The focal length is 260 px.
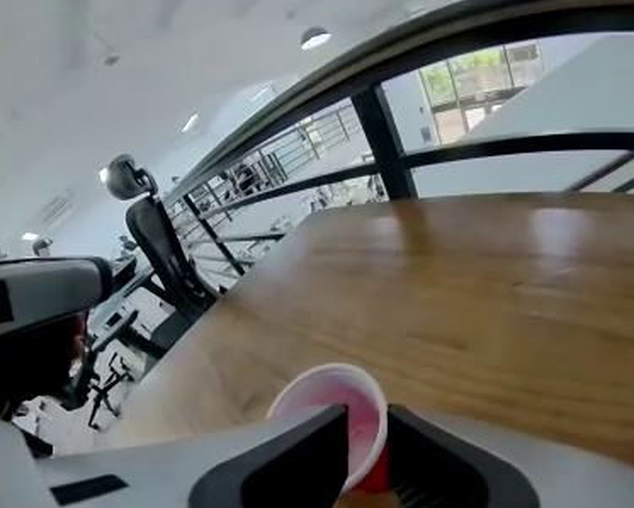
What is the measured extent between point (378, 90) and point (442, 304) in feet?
1.433

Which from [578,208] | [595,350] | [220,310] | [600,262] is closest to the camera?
[595,350]

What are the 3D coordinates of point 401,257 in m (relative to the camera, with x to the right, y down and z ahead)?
(0.122, 0.004, 0.357)

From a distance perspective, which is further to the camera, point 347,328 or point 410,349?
point 347,328

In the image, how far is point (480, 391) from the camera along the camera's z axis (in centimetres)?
16.1

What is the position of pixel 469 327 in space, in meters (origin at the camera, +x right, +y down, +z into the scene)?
(0.147, 0.069, 0.214)

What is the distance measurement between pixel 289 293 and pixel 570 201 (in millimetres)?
465

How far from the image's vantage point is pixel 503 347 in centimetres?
17.8

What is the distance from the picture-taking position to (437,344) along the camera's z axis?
0.218 metres

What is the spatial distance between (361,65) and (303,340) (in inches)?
18.30

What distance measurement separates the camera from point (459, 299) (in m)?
0.245

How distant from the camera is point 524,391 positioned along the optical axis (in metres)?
0.140

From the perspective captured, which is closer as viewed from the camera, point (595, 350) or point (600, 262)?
point (595, 350)

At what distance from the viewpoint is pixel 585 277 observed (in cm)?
17.6

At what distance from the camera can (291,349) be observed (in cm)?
31.5

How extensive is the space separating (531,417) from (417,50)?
493mm

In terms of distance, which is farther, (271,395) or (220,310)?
(220,310)

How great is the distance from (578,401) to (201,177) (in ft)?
4.524

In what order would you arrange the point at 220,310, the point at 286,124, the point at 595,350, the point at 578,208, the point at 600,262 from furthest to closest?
the point at 286,124, the point at 220,310, the point at 578,208, the point at 600,262, the point at 595,350

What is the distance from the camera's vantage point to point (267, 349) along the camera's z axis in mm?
337

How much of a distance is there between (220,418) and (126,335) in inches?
36.62

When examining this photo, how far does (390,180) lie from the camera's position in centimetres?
56.5

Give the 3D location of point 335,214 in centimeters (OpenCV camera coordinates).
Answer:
(4.4, -9.6, 62.6)
